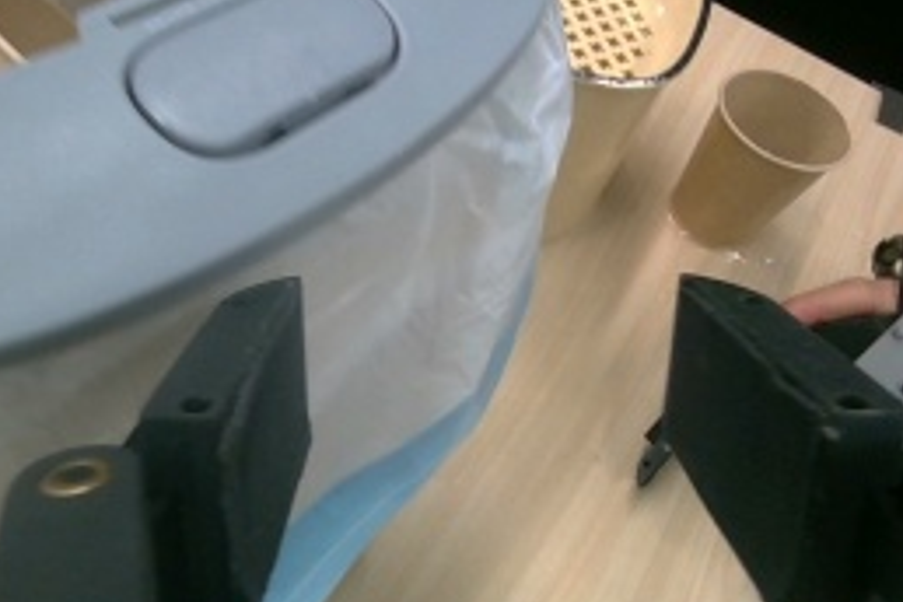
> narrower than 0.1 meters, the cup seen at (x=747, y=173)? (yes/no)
Yes.
